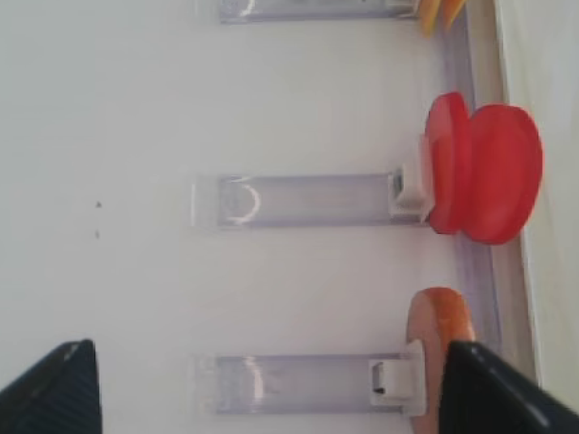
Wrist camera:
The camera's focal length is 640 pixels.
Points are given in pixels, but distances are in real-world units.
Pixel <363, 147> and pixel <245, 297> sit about 0.13 metres from each other.
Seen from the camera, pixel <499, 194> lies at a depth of 0.35 metres.
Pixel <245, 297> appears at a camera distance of 0.39 metres.
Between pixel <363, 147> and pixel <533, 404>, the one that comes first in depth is pixel <533, 404>.
